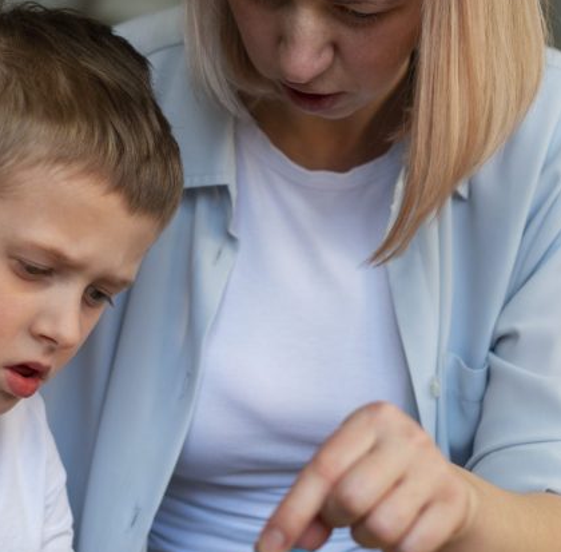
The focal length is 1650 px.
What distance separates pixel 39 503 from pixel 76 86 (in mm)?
314

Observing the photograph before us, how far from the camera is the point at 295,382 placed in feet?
4.71

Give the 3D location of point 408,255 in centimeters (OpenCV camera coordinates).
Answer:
(11, -2, 145)

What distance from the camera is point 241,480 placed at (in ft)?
4.74

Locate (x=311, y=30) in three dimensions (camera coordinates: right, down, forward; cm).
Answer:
(2, -19, 127)

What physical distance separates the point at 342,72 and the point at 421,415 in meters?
0.31

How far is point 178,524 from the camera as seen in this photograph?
4.83 ft

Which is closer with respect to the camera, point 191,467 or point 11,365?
point 11,365

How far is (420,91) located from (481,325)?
0.79ft

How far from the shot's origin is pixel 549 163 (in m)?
1.46

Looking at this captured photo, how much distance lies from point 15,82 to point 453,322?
49cm

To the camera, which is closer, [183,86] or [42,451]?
[42,451]

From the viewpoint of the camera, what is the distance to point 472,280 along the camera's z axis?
1.47m

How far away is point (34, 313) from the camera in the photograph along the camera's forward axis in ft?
3.58

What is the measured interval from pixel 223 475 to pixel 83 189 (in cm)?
41

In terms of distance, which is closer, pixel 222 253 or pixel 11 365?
pixel 11 365

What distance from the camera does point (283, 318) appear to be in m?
1.46

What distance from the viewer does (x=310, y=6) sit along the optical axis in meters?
1.27

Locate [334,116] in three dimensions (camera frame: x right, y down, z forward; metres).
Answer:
(0.04, -0.13, 1.36)

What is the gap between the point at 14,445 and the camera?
1232mm

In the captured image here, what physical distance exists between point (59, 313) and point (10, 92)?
0.17 m
